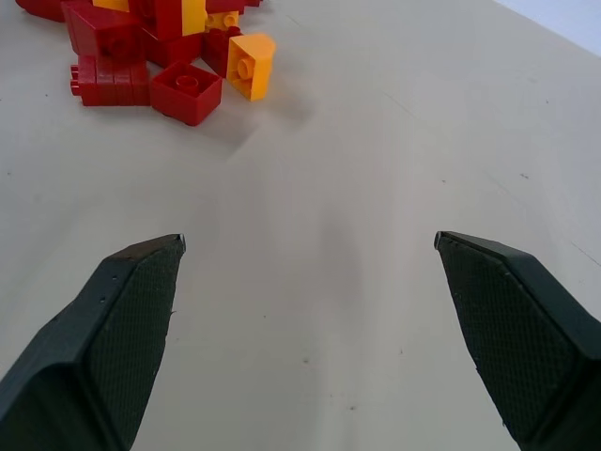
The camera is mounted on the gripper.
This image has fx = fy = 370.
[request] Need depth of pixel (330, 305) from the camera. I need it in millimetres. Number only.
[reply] 168
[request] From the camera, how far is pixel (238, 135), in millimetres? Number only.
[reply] 230
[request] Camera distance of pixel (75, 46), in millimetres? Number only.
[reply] 225
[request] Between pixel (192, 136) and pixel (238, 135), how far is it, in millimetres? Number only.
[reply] 28
